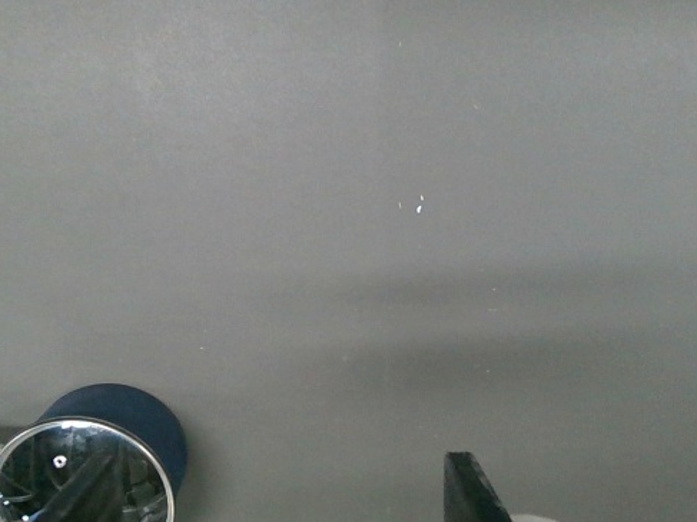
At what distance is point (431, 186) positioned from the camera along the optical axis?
0.53 meters

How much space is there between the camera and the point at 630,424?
1.947 ft

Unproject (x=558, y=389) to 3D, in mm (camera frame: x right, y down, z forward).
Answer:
(217, 134, 580)

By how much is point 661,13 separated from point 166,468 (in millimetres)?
603

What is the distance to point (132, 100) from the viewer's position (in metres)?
0.50

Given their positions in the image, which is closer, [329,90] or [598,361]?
[329,90]

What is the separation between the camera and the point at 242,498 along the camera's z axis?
1.923ft

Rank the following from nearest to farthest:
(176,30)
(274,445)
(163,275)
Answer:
(176,30), (163,275), (274,445)

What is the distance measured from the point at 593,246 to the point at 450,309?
0.15 m

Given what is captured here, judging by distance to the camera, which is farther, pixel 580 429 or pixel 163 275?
pixel 580 429

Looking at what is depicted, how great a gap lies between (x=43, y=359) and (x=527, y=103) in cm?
53.0

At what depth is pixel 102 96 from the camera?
1.619 ft

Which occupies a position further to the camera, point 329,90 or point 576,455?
point 576,455

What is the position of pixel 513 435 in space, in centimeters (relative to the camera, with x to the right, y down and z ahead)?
(17.4, 18.5, 58.8)

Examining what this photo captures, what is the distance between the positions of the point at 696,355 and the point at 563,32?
0.35m

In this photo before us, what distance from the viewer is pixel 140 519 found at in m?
0.52

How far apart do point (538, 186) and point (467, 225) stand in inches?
2.96

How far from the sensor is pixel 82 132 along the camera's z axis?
0.50 metres

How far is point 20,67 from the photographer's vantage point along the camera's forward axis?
0.48 m

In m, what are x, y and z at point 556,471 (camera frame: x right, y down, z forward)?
(0.224, 0.227, 0.600)

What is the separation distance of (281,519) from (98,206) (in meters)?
0.38

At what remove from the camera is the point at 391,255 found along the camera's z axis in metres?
0.54

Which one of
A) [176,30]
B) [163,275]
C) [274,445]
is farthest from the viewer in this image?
[274,445]
